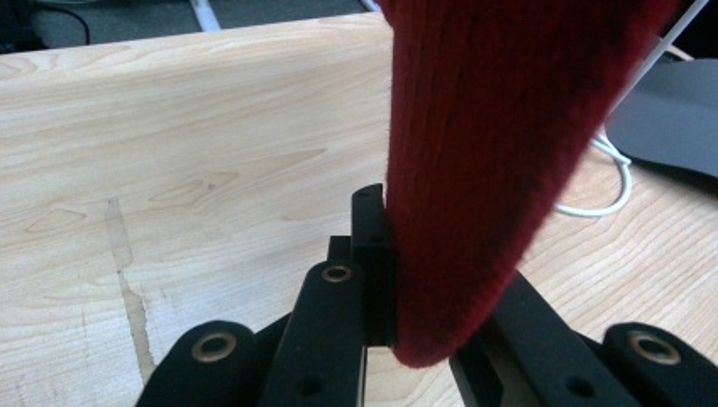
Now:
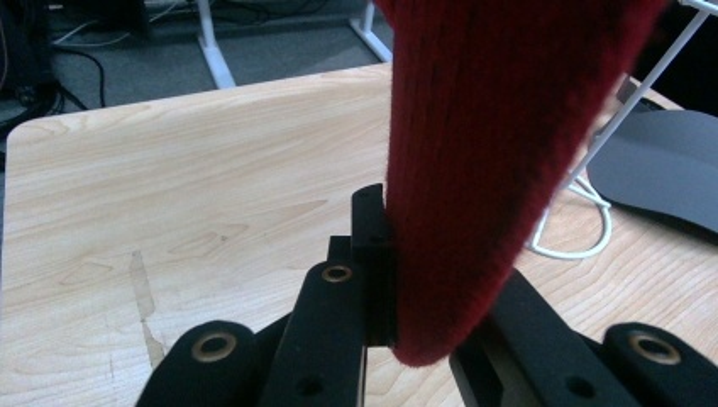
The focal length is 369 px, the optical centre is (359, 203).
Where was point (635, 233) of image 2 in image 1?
[656, 191]
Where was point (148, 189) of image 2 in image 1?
[127, 133]
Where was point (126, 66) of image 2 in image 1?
[113, 26]
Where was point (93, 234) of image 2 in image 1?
[65, 180]
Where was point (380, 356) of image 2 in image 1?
hidden
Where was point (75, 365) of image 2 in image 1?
[42, 318]
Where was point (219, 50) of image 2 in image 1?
[211, 10]
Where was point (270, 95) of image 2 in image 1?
[263, 39]
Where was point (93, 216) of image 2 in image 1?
[65, 160]
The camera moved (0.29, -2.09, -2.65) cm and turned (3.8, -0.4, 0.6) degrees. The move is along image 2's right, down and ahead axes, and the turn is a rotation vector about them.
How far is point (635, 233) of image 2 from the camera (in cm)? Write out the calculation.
Same point in image 1: (656, 191)
Lens distortion: small
Corrected for the turn = (656, 191) rotated by (-3.8, 0.4, -0.6) degrees = (660, 212)
Disparity in x = 660 − 635 = 25 px
Pixels from centre = 660 − 359 = 301 px
Depth = (focal length × move right − pixels from centre × move ahead) / disparity = (369 × 0.29 − 301 × (-2.65)) / 25 = (107.01 − (-797.65)) / 25 = 904.66 / 25 = 36.2 cm
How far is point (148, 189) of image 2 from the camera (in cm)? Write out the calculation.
Same point in image 1: (127, 133)
Lens distortion: small
Corrected for the turn = (127, 133) rotated by (-3.8, 0.4, -0.6) degrees = (132, 161)
Disparity in y = 161 − 189 = -28 px
Pixels from centre = 161 − 203 = -42 px
Depth = (focal length × move down − pixels from centre × move ahead) / disparity = (369 × (-2.09) − (-42) × (-2.65)) / (-28) = (-771.21 − 111.3) / (-28) = -882.51 / (-28) = 31.5 cm
